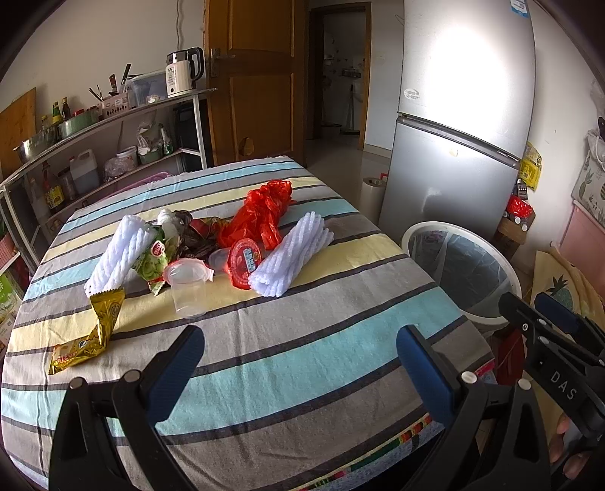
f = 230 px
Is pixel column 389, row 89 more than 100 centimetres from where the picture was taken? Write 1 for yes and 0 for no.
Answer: 1
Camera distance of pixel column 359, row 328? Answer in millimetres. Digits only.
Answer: 181
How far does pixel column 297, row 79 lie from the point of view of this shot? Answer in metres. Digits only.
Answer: 1.263
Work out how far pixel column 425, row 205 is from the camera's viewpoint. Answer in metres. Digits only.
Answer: 0.766
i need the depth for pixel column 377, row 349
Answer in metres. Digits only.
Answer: 0.166
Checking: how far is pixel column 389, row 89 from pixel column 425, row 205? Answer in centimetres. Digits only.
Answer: 194.5
